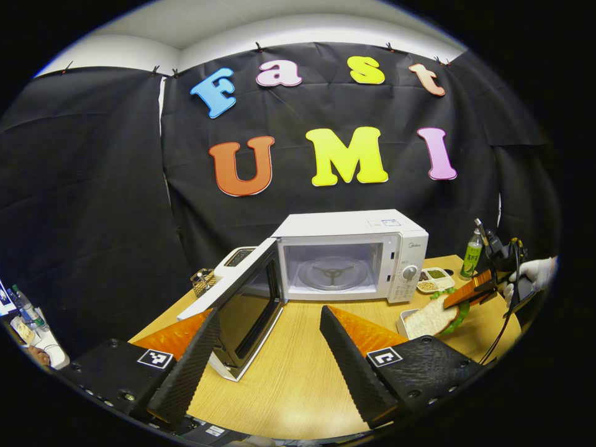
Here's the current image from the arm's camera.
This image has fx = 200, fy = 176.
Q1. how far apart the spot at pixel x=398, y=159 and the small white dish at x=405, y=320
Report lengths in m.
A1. 0.705 metres

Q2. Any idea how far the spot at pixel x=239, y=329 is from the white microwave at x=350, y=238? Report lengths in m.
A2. 0.322 metres

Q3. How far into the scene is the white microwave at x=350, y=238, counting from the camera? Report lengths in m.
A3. 0.450 metres

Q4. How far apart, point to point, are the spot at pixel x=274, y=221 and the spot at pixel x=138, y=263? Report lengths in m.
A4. 0.654 metres

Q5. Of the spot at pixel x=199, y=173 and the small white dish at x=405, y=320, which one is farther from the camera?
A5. The spot at pixel x=199, y=173

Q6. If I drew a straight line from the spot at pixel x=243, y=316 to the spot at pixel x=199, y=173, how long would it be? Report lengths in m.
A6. 0.748 metres

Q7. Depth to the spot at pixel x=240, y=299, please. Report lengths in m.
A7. 0.302 metres

